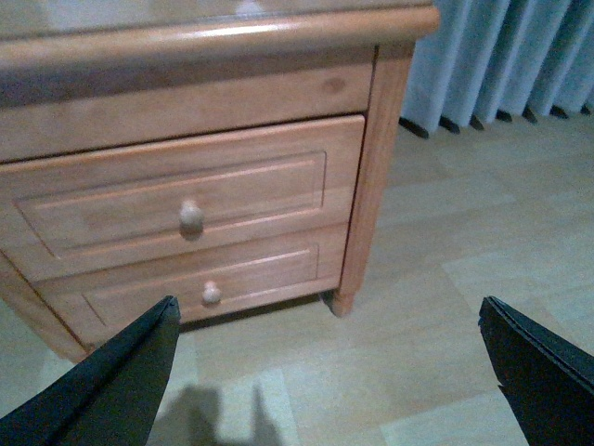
Between pixel (373, 146) and pixel (242, 354), the one that comes first in depth is pixel (373, 146).
Taking depth into account, pixel (373, 146) and the drawer at (186, 209) are 21.0cm apart.
Along the camera's viewing axis, pixel (248, 234) is 43.7cm out.
The z-distance from the camera to the drawer at (186, 209) is 37.7cm.
The distance from the camera to pixel (1, 152) is 29.7cm.
The distance separating pixel (168, 187) and pixel (467, 57) is roughly 90.9cm.
Between pixel (168, 187) and pixel (467, 57), the lens is nearest to pixel (168, 187).
